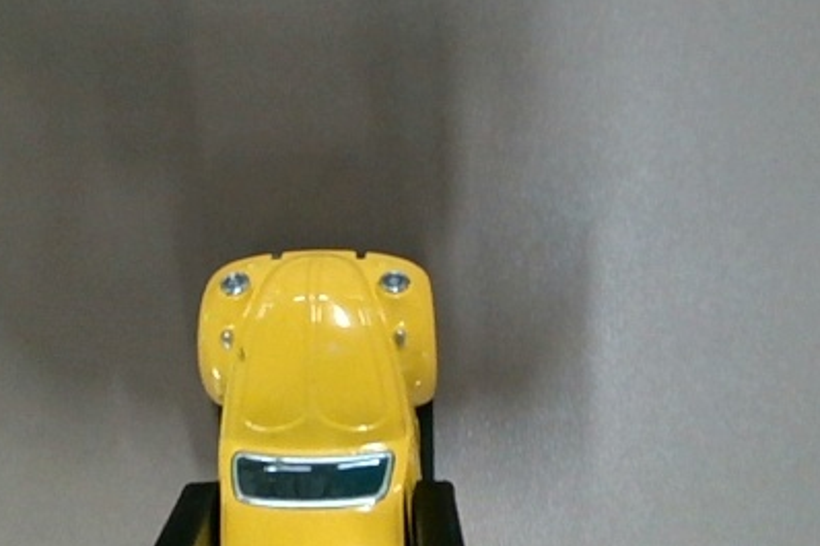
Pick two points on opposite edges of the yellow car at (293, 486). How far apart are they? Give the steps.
True size: about 3.2 cm
Opposite edges: (221, 486), (411, 486)
Size in pixels = 411 - 221 = 190 px
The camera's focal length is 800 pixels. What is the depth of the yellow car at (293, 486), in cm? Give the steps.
Distance = focal length * true size / size in pixels = 800 * 3.2 / 190 = 13.5 cm
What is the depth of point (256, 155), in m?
0.17
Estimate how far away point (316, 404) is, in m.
0.14
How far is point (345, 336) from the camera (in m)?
0.14
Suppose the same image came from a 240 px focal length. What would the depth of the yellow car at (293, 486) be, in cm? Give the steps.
Distance = focal length * true size / size in pixels = 240 * 3.2 / 190 = 4.0 cm
